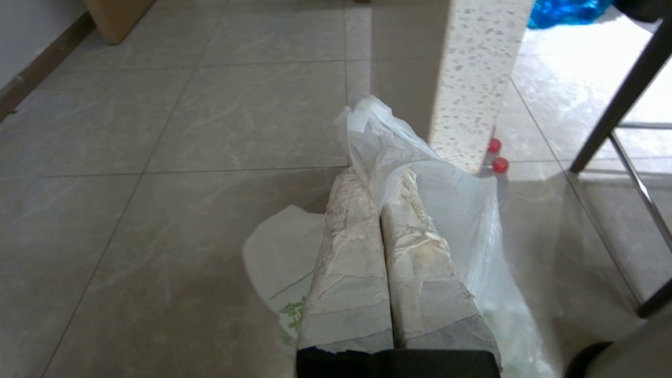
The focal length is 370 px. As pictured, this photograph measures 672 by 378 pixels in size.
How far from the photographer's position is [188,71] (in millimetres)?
1480

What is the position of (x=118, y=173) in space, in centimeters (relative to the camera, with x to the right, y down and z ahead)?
(-64.1, -4.5, 110.1)

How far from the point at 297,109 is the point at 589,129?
37.13 inches

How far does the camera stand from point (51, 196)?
1050 millimetres

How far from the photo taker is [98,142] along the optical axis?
3.947 ft

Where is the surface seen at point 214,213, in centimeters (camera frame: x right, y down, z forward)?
(-32.1, 6.6, 97.8)

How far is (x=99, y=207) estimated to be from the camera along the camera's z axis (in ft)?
3.33

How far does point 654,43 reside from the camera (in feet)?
2.42

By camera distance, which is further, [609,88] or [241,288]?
[609,88]

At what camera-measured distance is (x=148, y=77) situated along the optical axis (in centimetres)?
147.3

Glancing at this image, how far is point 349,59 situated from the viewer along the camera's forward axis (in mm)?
1493

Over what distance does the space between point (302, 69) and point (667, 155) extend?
4.021 ft

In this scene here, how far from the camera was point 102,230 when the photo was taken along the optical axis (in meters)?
0.96

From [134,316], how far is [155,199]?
13.39 inches

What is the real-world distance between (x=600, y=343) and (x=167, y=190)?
1.08m

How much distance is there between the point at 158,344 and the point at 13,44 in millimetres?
1334

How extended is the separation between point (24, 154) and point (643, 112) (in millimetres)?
2014

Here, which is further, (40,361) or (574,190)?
(574,190)

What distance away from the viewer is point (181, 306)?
0.80 metres

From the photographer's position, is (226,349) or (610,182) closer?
(226,349)

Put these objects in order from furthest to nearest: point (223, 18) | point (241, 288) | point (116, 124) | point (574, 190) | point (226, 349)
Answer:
point (223, 18)
point (116, 124)
point (574, 190)
point (241, 288)
point (226, 349)

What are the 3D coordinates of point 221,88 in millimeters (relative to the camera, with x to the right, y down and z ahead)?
(-428, -373, 1389)

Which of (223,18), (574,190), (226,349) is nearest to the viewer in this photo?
(226,349)
